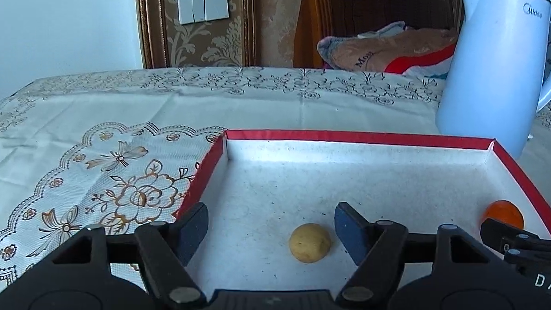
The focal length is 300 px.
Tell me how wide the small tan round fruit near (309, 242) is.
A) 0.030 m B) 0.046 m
A) 0.030 m
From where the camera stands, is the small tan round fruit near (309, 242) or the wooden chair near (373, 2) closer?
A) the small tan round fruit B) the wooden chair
A) the small tan round fruit
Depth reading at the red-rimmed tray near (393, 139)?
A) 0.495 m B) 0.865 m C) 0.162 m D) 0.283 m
D) 0.283 m
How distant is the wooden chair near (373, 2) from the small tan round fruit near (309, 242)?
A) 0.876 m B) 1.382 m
B) 1.382 m
